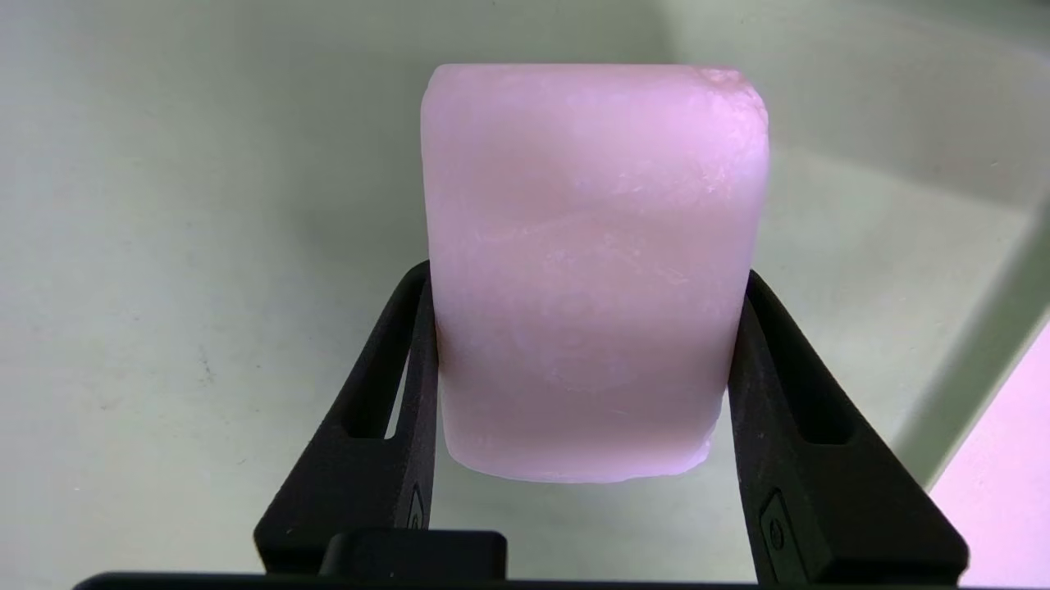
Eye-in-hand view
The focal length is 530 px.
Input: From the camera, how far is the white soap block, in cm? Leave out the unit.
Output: 9
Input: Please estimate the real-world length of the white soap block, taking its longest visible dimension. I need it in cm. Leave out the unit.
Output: 9
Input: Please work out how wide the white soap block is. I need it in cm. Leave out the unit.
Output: 6
